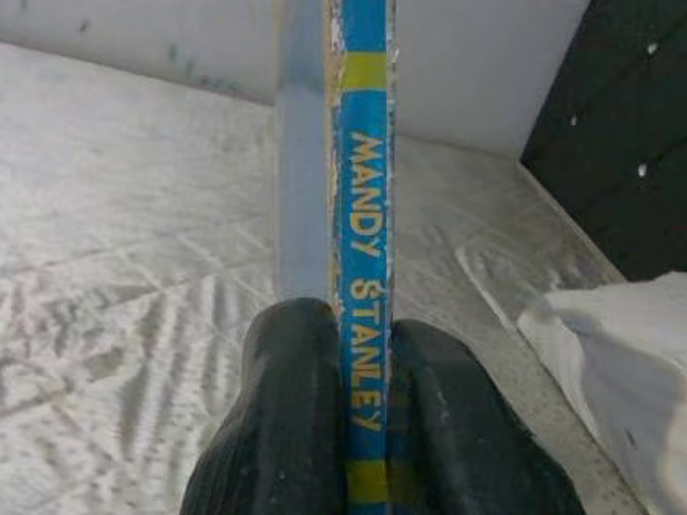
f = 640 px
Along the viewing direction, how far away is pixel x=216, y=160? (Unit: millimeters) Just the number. 1076
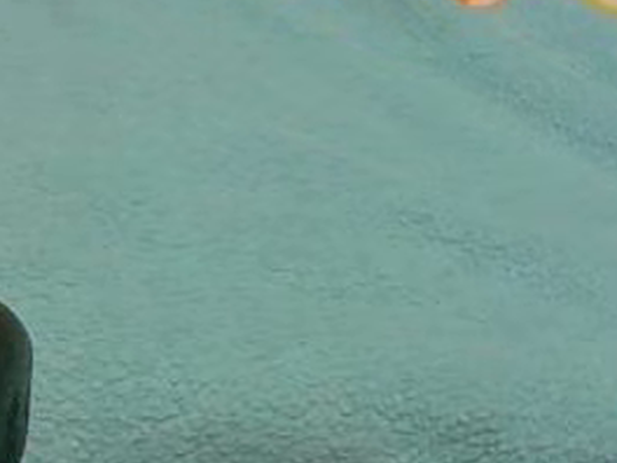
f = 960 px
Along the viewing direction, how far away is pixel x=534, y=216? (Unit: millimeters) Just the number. 261
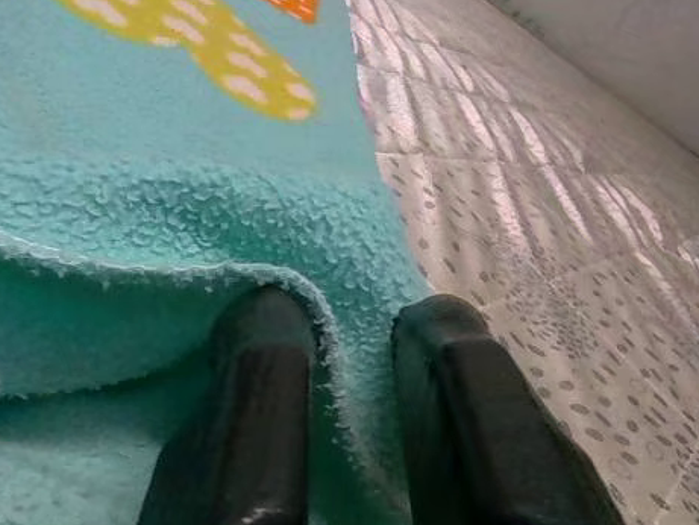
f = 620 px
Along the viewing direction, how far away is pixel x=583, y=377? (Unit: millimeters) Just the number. 256
